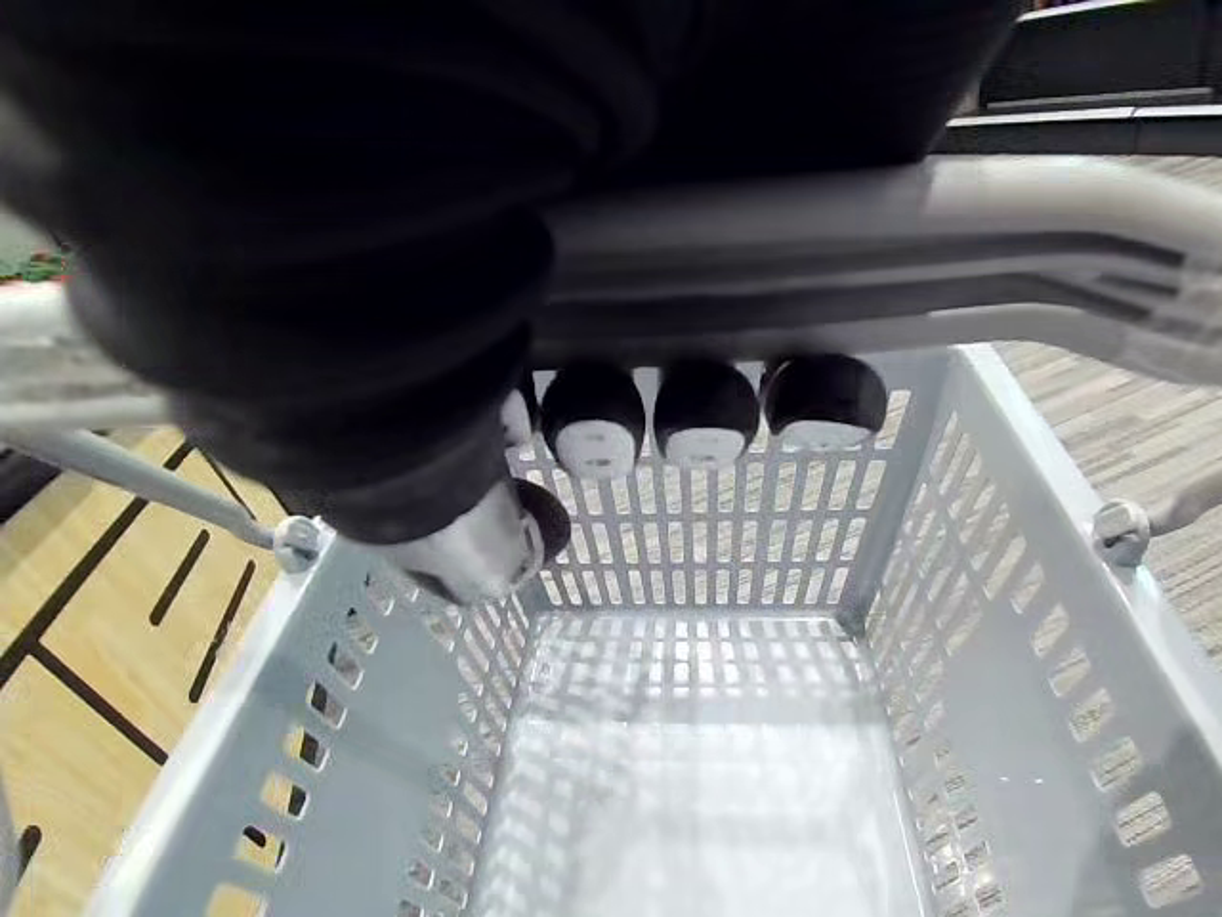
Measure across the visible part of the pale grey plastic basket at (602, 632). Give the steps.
Actual size ≈ 25.0 cm
Opposite edges: (249, 632), (1182, 632)
Size in pixels = 1182 - 249 = 933 px
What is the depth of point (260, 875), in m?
0.16
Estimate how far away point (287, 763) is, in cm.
17.7
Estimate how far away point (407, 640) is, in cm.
24.7
